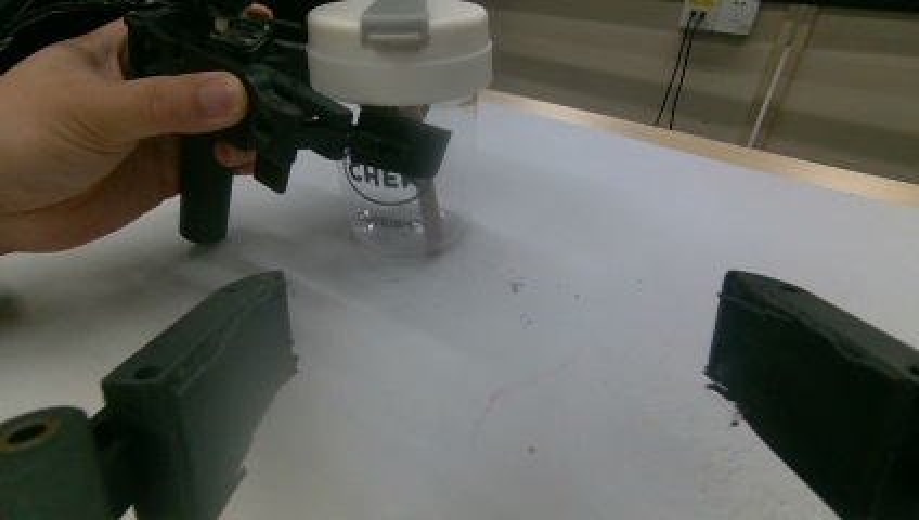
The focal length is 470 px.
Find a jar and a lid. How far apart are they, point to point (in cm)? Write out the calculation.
Jar: at (406, 211), depth ≈ 22.5 cm
Lid: at (399, 53), depth ≈ 17.7 cm
Offset in the image plane ≈ 5.5 cm
Depth offset = 22.5 - 17.7 = 4.8 cm
Total distance = √(offset in the image plane² + depth offset²) = √(5.5² + 4.8²) = 7.3 cm
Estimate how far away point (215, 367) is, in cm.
6.5
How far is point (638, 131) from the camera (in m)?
0.462
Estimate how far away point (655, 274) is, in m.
0.238
